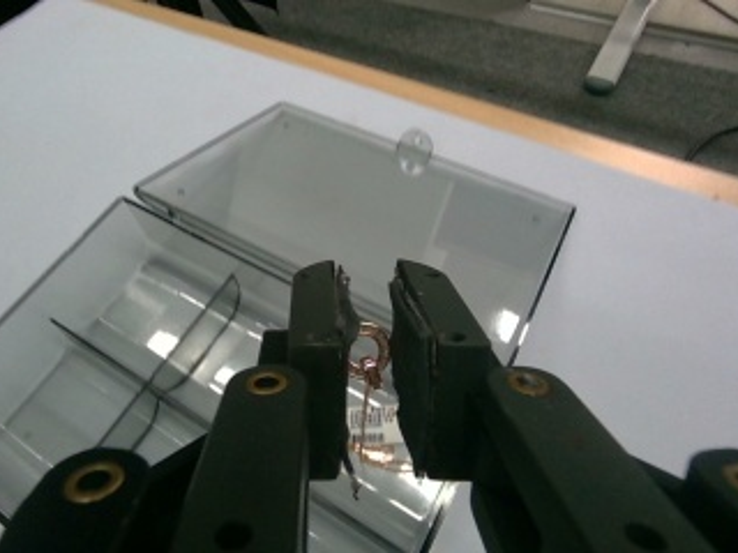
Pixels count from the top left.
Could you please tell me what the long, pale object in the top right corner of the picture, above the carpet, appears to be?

It appears to be a metal leg or foot of a piece of furniture.

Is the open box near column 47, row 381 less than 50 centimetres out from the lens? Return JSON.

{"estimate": true}

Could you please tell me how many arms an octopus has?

An octopus has eight arms.

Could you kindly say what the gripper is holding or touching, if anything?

There is a shiny, copper-coloured looped item between its fingers, though it isn't clear whether they are gripping it firmly.

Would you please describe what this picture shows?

A black two-fingered gripper is positioned over an open, clear plastic box with compartments on a white table, with a shiny copper-coloured item between and below its fingers and a grey carpet in the background.

